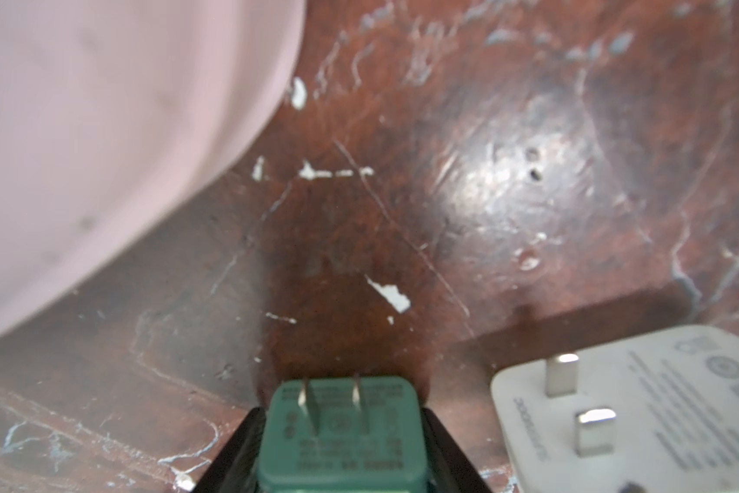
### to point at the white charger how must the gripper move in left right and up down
It needs 6.4cm to the right and 2.9cm up.

